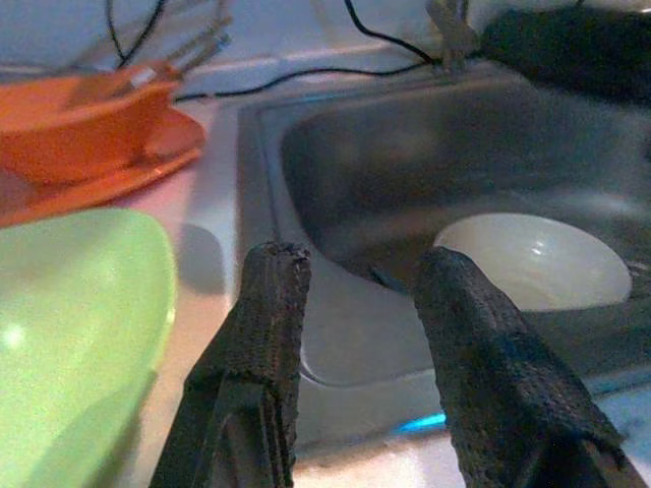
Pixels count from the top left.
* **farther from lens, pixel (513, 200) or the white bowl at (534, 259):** pixel (513, 200)
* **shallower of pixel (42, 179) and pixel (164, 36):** pixel (42, 179)
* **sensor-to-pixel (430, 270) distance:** 9.5 cm
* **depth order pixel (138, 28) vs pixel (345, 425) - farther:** pixel (138, 28)
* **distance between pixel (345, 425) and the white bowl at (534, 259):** 35.6 cm
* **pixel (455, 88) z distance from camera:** 46.1 cm
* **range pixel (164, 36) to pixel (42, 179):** 23.8 cm
